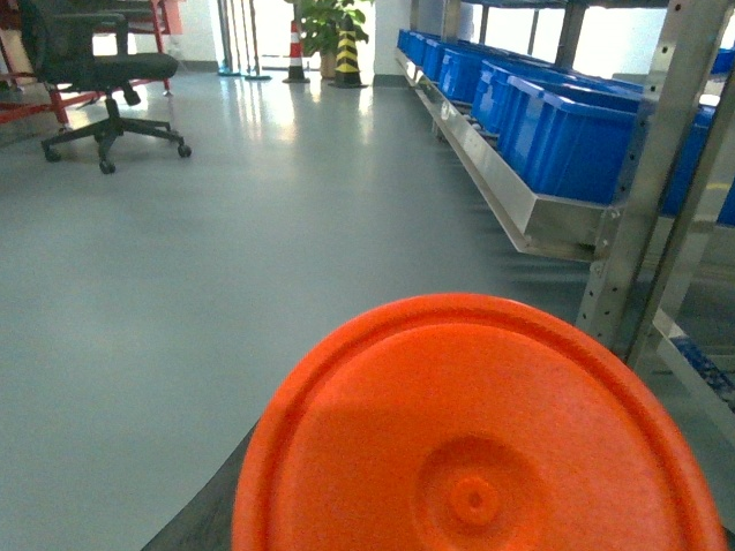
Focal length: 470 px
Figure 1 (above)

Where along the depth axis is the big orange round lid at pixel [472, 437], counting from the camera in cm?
7.7
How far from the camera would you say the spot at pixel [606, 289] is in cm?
81.1
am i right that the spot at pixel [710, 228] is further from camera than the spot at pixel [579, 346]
yes
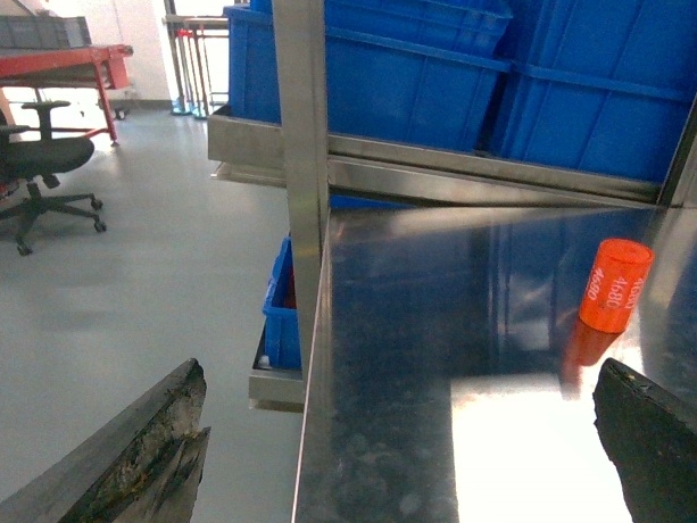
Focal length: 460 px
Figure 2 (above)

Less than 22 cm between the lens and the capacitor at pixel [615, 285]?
no
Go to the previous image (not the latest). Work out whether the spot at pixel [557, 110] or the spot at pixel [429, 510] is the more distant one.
spot at pixel [557, 110]
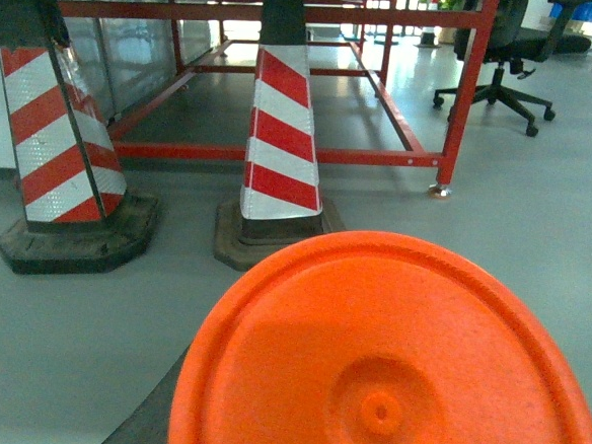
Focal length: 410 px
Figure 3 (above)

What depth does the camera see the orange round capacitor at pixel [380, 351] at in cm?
8.0
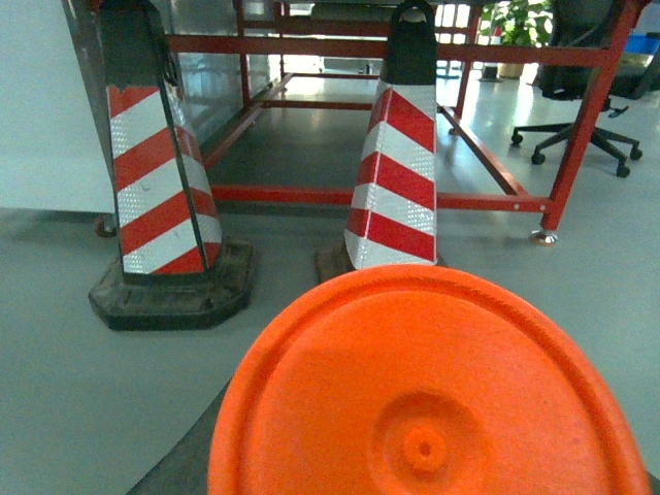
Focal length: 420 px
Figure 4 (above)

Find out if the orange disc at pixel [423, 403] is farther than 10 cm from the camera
no
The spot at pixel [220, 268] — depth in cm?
103.8
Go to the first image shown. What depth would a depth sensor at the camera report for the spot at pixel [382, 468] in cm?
7.6
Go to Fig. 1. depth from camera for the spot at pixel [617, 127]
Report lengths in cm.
75.8
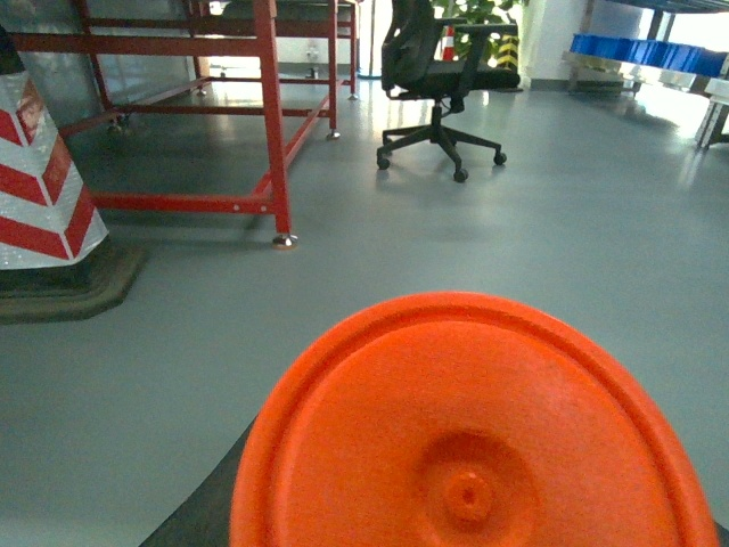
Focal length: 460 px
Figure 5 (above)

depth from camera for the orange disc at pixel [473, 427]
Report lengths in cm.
7.9
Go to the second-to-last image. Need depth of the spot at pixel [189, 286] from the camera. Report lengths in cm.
96.6
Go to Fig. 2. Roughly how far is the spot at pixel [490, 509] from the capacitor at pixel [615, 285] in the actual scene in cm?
25.6
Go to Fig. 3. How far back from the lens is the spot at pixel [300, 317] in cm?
8.4
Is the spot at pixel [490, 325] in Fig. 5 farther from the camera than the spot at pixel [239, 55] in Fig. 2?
no
